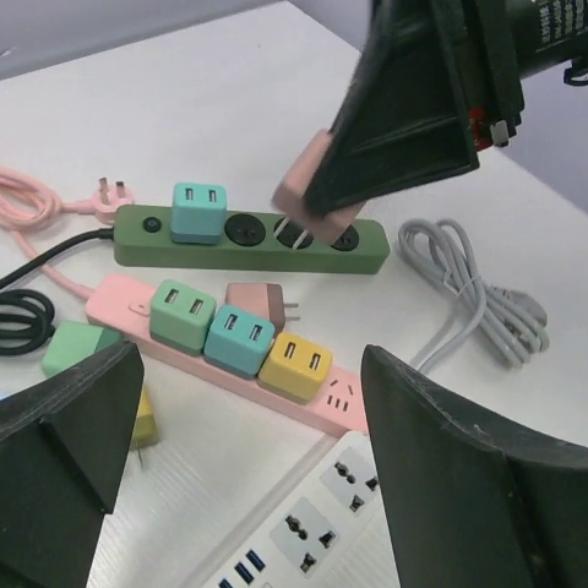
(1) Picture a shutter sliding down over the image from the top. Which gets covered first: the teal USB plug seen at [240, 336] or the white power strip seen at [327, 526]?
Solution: the teal USB plug
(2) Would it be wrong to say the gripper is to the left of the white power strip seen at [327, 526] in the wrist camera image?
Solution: no
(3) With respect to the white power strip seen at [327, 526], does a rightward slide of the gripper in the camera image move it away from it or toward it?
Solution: toward it
